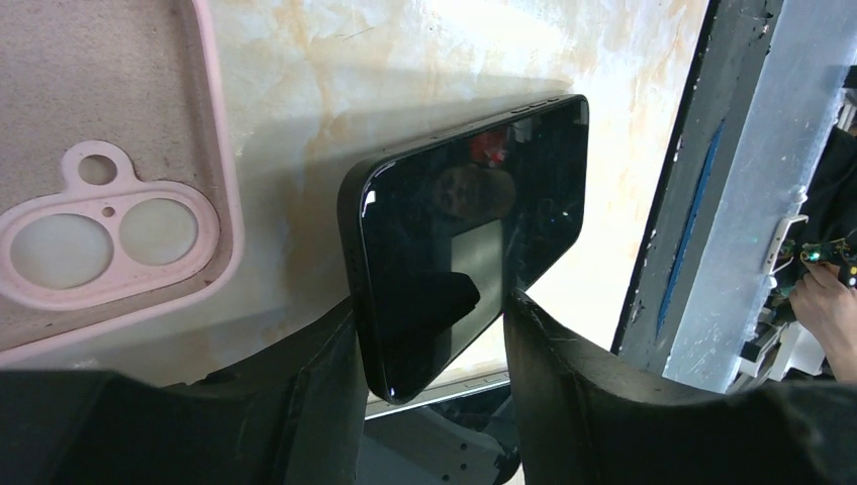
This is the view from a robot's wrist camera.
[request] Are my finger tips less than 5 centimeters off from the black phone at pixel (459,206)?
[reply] Yes.
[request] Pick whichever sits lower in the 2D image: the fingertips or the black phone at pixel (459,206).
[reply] The fingertips.
